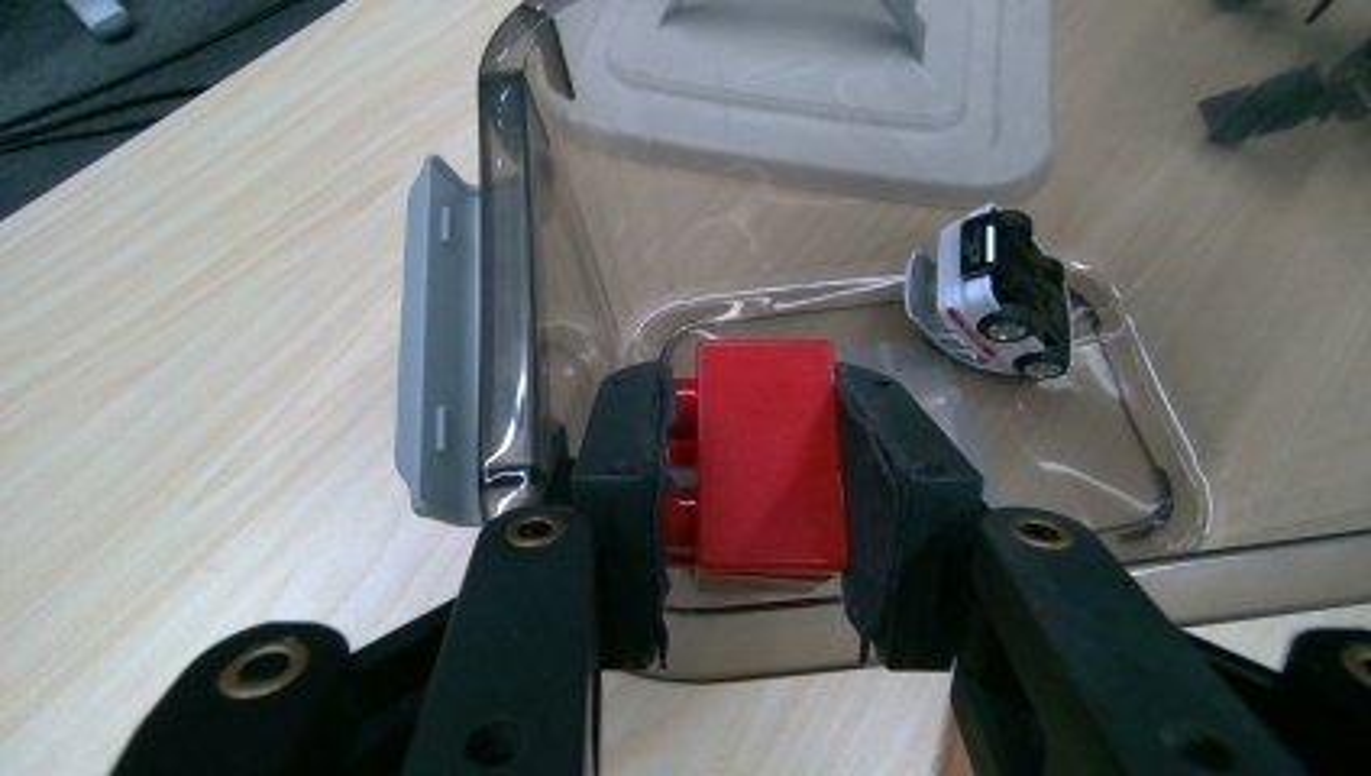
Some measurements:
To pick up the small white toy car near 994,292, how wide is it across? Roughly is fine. 6 cm.
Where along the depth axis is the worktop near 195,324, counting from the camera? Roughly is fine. 28 cm.
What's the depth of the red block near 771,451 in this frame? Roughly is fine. 10 cm.
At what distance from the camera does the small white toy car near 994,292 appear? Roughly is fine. 22 cm.
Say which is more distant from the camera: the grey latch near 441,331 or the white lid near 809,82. The white lid.
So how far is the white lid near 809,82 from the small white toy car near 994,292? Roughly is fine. 16 cm.
